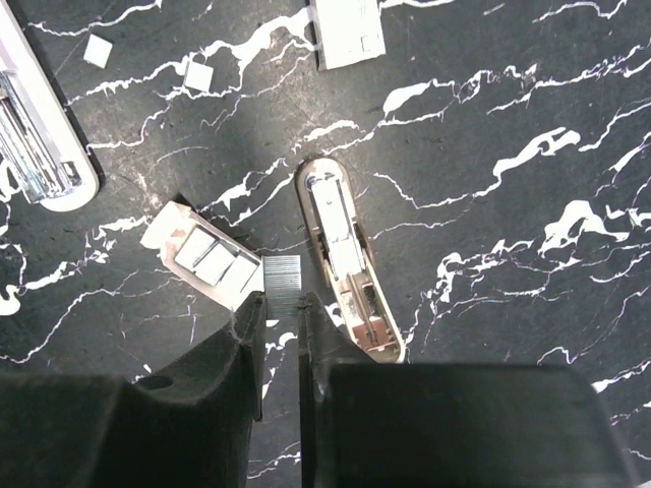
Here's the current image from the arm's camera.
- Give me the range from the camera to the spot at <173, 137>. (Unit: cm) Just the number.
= 21.7
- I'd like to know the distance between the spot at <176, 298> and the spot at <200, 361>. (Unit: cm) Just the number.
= 16.9
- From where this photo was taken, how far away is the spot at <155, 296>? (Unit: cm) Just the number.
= 24.0
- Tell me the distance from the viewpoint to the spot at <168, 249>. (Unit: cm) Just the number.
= 22.2
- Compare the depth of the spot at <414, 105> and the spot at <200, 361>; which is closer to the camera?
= spot at <200, 361>
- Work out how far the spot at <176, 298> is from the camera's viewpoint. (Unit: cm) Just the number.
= 24.2
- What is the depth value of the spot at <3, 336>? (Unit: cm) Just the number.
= 23.2
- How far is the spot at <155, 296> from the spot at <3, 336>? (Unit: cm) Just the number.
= 8.6
